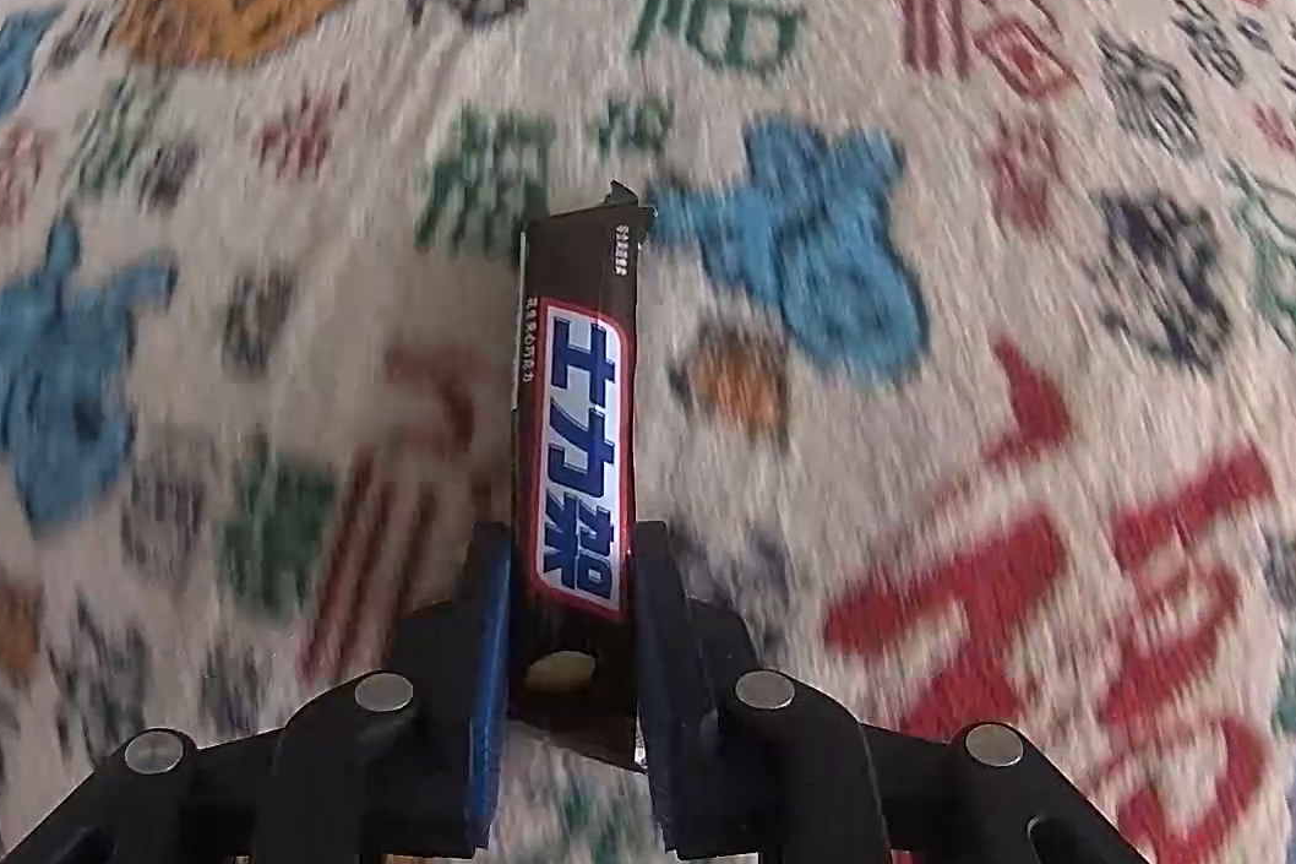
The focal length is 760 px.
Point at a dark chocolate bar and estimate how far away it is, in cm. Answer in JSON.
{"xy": [572, 683], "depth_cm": 10.3}
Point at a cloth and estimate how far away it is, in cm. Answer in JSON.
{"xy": [1090, 322], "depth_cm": 13.4}
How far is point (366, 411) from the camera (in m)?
0.142
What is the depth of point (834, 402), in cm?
13.4
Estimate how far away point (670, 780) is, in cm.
6.7
